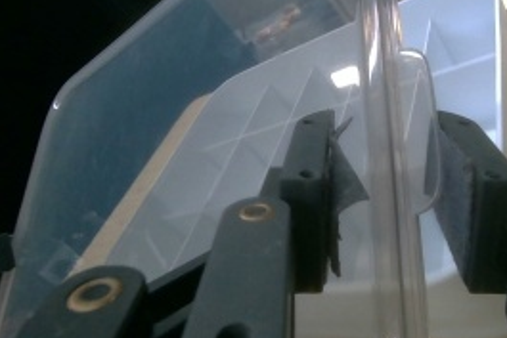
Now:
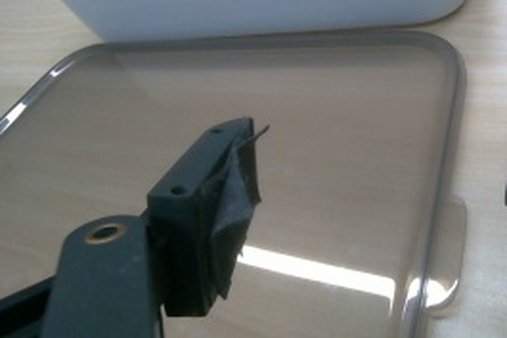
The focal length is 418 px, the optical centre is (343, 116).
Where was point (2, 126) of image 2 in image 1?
out of view
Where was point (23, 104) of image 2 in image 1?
out of view
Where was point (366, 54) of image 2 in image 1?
out of view
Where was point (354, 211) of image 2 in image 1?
out of view
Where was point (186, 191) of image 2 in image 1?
on the gripper
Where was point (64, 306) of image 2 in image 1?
on the gripper
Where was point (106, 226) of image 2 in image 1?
on the gripper
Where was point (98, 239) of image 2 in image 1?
on the gripper
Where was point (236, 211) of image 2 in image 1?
on the gripper
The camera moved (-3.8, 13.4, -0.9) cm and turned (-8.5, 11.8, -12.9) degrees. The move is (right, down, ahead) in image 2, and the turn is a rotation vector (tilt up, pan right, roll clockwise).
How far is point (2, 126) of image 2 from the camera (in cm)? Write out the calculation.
Match in image 1: out of view, so can't triangulate
Depth by eye ≈ 29.6 cm
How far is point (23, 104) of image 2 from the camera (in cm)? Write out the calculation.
Match in image 1: out of view, so can't triangulate
Depth by eye ≈ 30.8 cm
